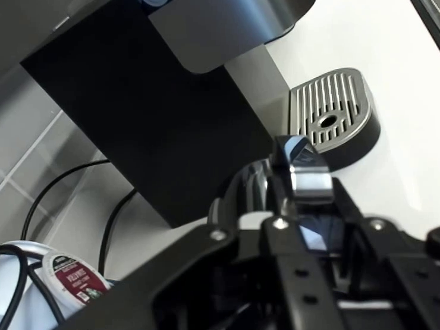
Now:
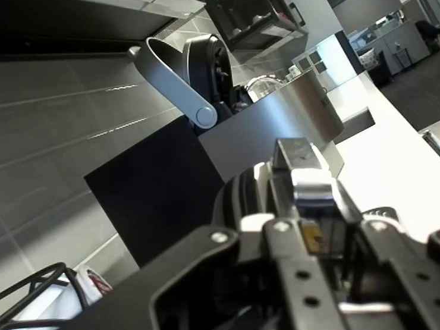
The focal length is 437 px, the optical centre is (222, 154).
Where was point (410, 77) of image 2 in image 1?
out of view
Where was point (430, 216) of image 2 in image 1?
[394, 78]
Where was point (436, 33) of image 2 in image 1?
out of view
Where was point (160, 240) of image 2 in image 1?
[119, 126]
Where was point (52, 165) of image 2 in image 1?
out of view
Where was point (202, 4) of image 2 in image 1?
out of view
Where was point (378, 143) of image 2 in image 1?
out of view
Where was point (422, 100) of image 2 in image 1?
out of view
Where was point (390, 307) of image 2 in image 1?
on the gripper
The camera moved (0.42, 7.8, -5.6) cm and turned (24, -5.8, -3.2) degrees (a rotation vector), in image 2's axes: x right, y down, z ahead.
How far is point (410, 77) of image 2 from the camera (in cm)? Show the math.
Same point in image 1: out of view, so can't triangulate
Depth by eye ≈ 672.1 cm
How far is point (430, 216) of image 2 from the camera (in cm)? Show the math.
Same point in image 1: (394, 78)
Lens distortion: small
With the camera's turn undone = (394, 78) rotated by (-24, 5.8, 3.2) degrees = (451, 277)
Disparity in y = 277 - 216 = 61 px
Pixels from centre = 277 - 154 = 123 px
Depth = (focal length * move down - pixels from centre * move ahead) / disparity = (437 * 7.8 - 123 * (-5.6)) / 61 = (3408.6 - (-688.8)) / 61 = 4097.4 / 61 = 67.2 cm
